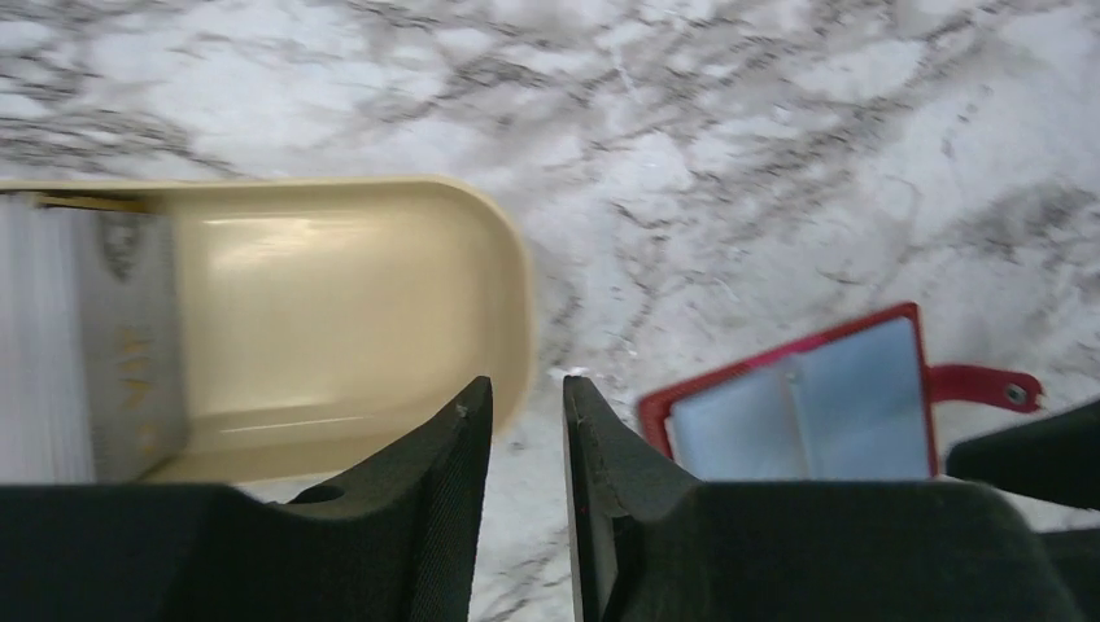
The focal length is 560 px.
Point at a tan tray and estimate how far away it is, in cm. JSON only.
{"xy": [357, 277], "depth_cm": 22.6}
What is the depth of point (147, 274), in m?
0.190
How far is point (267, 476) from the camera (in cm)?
19.5
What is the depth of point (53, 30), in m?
0.193
